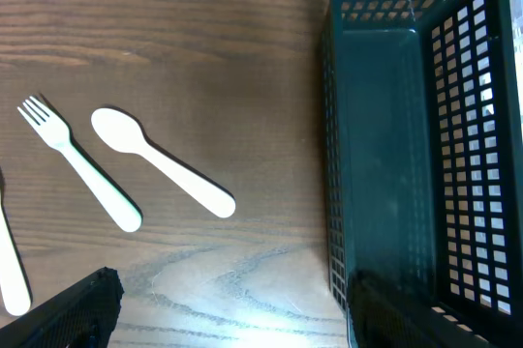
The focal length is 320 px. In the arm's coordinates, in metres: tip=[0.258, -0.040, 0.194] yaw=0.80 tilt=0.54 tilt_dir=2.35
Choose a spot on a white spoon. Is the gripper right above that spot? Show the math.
White spoon: at (117, 129)
Spot straight below the gripper: (226, 228)
Offset right in the image ~ -0.107 m
Offset up in the image ~ 0.094 m
Image right, in the arm's axes = (cos(yaw), sin(yaw)) = (cos(0.80), sin(0.80)) = (0.697, 0.717)
Image up, in the arm's axes = (-sin(yaw), cos(yaw)) = (-0.717, 0.697)
Move = offset right * image right + offset up * image up = -0.107 * (0.697, 0.717) + 0.094 * (-0.717, 0.697) = (-0.142, -0.011) m
New position = tip + move = (0.258, -0.040) + (-0.142, -0.011) = (0.116, -0.051) m
Length of the move = sqrt((-0.142)**2 + (-0.011)**2) = 0.142 m
Lined up (within 0.02 m)? 0.142 >= 0.02, so no
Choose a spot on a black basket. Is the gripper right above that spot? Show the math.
Black basket: at (429, 220)
Spot straight below the gripper: (226, 228)
Offset right in the image ~ 0.192 m
Offset up in the image ~ 0.009 m
Image right, in the arm's axes = (cos(yaw), sin(yaw)) = (cos(0.80), sin(0.80)) = (0.697, 0.717)
Image up, in the arm's axes = (-sin(yaw), cos(yaw)) = (-0.717, 0.697)
Move = offset right * image right + offset up * image up = 0.192 * (0.697, 0.717) + 0.009 * (-0.717, 0.697) = (0.127, 0.144) m
New position = tip + move = (0.258, -0.040) + (0.127, 0.144) = (0.385, 0.104) m
Length of the move = sqrt(0.127**2 + 0.144**2) = 0.192 m
Lined up (within 0.02 m)? 0.192 >= 0.02, so no
